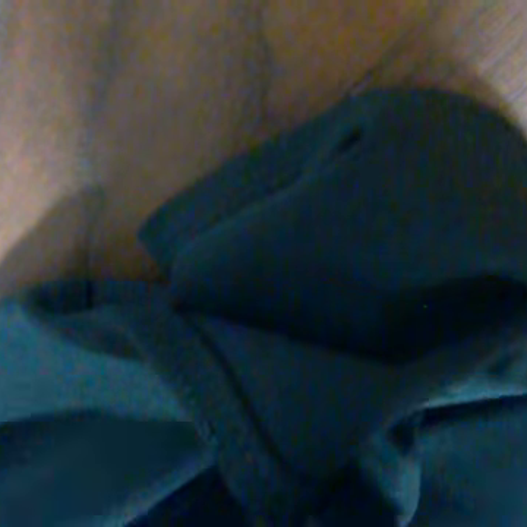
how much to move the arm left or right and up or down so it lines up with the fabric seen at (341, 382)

right: 1.0cm, up: 1.8cm

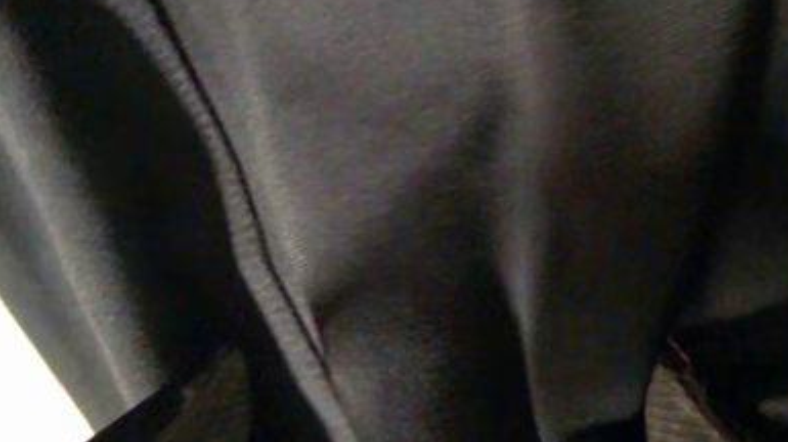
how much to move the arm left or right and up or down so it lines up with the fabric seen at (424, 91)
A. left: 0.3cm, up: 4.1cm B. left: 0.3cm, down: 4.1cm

A

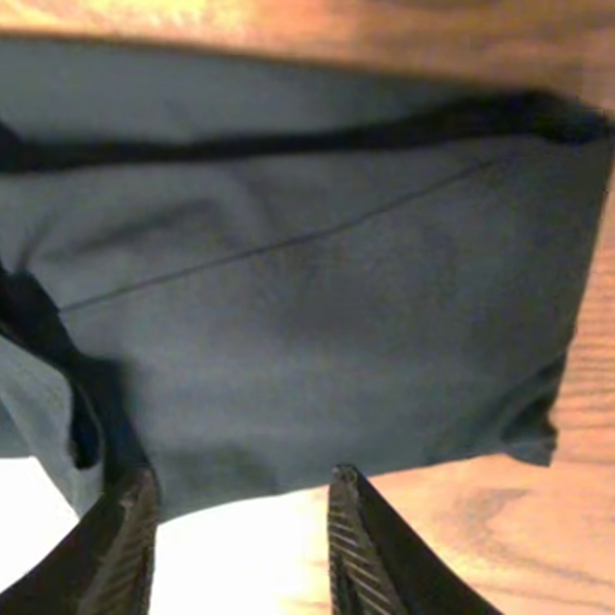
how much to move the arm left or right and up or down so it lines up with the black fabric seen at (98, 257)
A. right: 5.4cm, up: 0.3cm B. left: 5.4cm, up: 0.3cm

B

